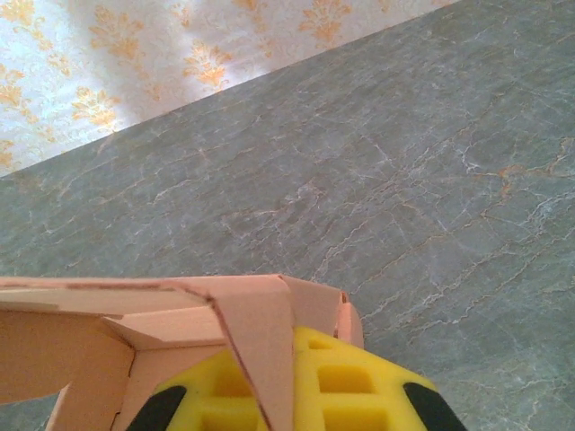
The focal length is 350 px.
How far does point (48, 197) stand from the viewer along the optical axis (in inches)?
15.14

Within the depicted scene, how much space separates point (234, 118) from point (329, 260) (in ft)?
0.710

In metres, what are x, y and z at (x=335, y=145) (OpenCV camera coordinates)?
(0.038, -0.058, 0.303)

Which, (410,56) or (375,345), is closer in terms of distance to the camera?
(375,345)

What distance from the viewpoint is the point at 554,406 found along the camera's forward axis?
15.3 cm

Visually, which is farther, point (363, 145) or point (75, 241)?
point (75, 241)

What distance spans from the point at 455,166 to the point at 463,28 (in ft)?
0.677

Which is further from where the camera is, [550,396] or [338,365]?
[550,396]

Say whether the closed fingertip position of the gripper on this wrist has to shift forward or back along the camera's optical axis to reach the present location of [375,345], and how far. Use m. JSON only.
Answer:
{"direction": "forward", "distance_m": 0.097}

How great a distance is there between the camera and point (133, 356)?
0.206 m

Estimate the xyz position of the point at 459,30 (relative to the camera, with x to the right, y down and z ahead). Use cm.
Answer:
(17.7, -19.2, 36.5)

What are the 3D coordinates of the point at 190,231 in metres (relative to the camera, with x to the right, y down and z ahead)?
(-0.082, 0.015, 0.287)

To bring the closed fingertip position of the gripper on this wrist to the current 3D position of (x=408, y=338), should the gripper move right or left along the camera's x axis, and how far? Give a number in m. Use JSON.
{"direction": "right", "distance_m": 0.063}

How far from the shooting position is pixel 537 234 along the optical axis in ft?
0.667

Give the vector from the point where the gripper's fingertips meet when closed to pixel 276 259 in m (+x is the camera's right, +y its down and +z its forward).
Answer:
(-0.011, -0.003, 0.152)

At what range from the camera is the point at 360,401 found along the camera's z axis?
5.9 cm

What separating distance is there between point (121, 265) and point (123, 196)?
8.9 centimetres

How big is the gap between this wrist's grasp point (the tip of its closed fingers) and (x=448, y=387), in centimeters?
11.7

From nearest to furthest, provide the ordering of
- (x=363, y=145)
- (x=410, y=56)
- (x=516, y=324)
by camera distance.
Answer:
(x=516, y=324)
(x=363, y=145)
(x=410, y=56)

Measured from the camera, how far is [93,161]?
0.408 meters

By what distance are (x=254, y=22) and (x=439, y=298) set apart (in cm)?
34.1

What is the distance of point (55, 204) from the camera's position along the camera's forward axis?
1.223ft

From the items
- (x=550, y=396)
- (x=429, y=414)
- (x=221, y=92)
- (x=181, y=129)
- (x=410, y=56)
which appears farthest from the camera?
(x=221, y=92)

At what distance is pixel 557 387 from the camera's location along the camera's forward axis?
6.16 inches

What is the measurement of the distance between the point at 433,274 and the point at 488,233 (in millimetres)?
44

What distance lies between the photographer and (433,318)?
0.190 metres
